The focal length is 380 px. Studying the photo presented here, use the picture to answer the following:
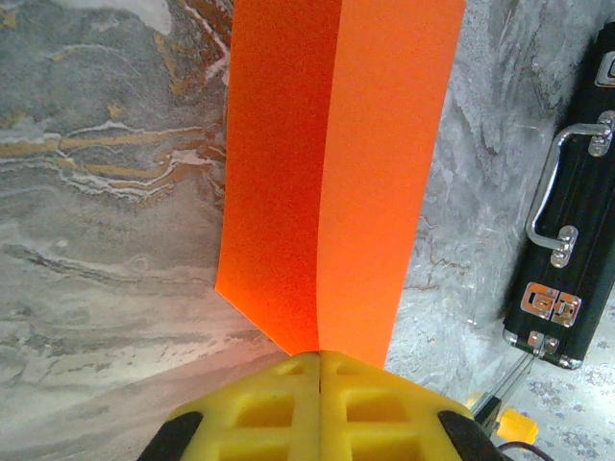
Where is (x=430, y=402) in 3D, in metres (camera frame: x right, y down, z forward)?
(0.020, 0.030, 0.065)

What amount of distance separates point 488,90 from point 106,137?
0.629 ft

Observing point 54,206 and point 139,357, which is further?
point 139,357

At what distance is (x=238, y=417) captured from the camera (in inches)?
2.64

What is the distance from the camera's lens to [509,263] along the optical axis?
1.099 ft

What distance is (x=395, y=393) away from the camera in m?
0.069

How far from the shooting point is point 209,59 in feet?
0.281

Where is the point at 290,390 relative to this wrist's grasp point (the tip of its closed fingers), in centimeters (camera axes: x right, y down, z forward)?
(-0.5, -0.5, -2.2)

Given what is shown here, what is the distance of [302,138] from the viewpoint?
8.1 centimetres

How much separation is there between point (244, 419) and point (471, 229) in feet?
0.680

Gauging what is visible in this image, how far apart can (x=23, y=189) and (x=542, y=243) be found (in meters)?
0.353

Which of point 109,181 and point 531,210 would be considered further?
point 531,210

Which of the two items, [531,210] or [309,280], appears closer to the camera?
[309,280]

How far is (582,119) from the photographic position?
311mm

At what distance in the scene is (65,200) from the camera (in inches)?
2.88

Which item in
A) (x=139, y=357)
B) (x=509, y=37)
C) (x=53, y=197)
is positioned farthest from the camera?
(x=509, y=37)

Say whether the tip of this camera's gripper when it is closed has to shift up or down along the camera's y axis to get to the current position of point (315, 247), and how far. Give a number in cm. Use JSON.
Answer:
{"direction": "up", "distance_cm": 3.1}

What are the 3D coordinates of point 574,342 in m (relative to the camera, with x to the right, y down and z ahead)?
(0.219, 0.093, 0.312)

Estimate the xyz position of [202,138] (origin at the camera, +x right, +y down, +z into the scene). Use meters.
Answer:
(-0.026, -0.022, 0.090)

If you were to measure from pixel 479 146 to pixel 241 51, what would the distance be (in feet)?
0.545

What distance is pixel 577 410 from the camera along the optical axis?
587 mm

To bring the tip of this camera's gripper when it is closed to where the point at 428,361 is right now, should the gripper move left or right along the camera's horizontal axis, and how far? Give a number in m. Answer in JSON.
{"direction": "right", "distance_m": 0.077}

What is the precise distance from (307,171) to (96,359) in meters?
0.065

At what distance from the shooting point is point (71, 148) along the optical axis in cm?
7.1

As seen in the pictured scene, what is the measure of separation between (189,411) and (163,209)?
0.149 feet

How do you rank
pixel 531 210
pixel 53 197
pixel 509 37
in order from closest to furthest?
pixel 53 197, pixel 509 37, pixel 531 210

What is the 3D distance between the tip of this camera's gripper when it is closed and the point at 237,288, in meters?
0.030
